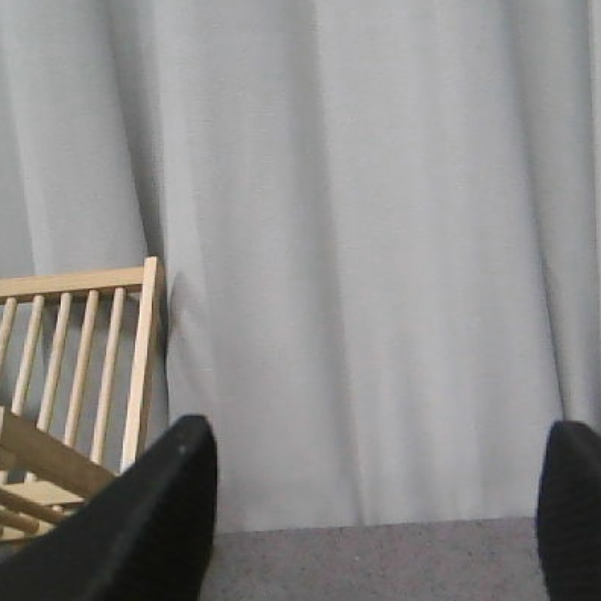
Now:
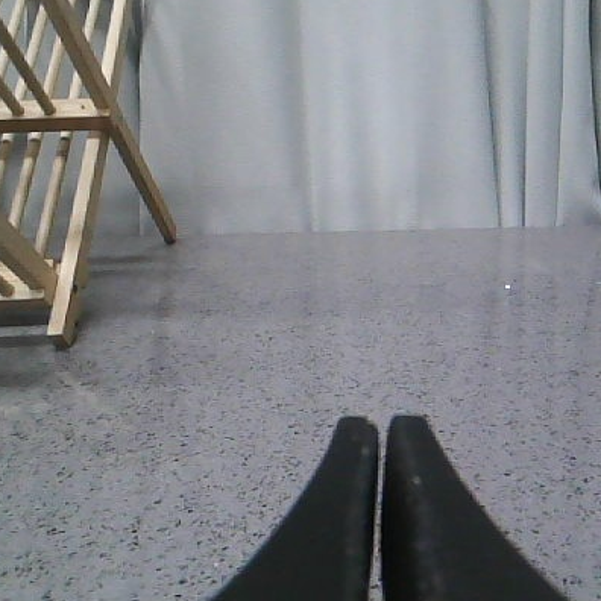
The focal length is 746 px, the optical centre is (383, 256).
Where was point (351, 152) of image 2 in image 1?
[403, 435]
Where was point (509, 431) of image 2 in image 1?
out of view
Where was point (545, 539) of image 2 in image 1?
out of view
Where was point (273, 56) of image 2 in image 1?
[314, 346]
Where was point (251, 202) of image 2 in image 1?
[294, 496]
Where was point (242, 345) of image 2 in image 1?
out of view
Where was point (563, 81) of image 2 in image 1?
out of view
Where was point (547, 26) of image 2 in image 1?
out of view
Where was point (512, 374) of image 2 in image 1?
out of view
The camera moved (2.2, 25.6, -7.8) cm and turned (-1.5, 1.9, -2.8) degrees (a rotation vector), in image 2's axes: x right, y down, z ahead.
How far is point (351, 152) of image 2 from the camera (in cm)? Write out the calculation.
Same point in image 1: (403, 435)
Lens distortion: small
Corrected for the turn = (403, 435) rotated by (1.5, -1.9, 2.8) degrees = (370, 415)
Shift in y = 415 − 152 = 263 px
Pixels from centre = 415 − 256 = 159 px
Depth = (focal length × move down − pixels from centre × move ahead) / shift = (746 × 25.6 − 159 × (-7.8)) / 263 = (19097.6 − (-1240.2)) / 263 = 20337.8 / 263 = 77.3 cm
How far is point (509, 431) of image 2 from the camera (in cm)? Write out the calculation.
Same point in image 1: out of view, so can't triangulate
Depth ≈ 36.4 cm
